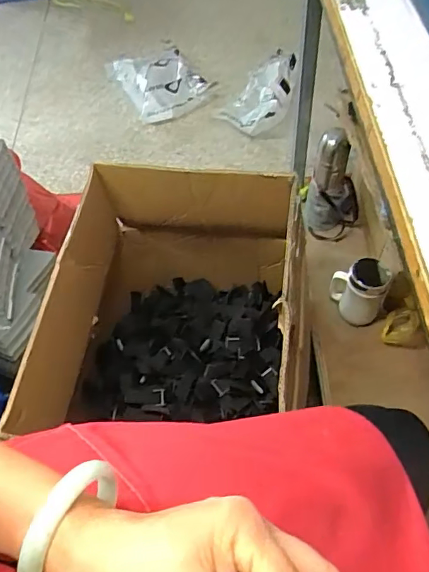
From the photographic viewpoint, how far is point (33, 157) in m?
1.536

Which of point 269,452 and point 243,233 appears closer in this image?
point 269,452

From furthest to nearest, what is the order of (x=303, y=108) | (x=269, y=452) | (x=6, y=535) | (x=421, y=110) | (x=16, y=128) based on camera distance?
(x=16, y=128) > (x=303, y=108) > (x=421, y=110) > (x=269, y=452) > (x=6, y=535)

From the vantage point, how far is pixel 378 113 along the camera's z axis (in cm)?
49.0

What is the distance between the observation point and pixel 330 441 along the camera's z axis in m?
0.384

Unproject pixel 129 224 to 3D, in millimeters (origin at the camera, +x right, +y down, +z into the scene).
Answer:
(-161, -118, 953)

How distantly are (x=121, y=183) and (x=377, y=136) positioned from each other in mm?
482

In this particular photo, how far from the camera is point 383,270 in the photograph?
0.914 m

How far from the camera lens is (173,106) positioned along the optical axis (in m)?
1.627

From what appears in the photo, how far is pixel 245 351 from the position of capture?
861 mm

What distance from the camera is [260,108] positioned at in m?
1.519

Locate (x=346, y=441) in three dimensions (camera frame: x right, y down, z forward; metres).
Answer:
(0.104, 0.122, 0.386)

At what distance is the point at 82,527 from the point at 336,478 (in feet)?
0.658

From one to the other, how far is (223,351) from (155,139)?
3.211ft

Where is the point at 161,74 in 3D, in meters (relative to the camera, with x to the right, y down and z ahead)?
(-0.171, -0.679, 1.620)

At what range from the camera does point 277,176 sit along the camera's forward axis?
774 millimetres

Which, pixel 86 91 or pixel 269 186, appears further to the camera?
pixel 86 91

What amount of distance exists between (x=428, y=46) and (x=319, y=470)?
0.466 m

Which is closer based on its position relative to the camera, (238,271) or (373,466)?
(373,466)

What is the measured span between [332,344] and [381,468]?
0.668 m

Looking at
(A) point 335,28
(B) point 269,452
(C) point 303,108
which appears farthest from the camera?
(C) point 303,108

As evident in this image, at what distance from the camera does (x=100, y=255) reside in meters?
1.053

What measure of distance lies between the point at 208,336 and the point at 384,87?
1.717 ft
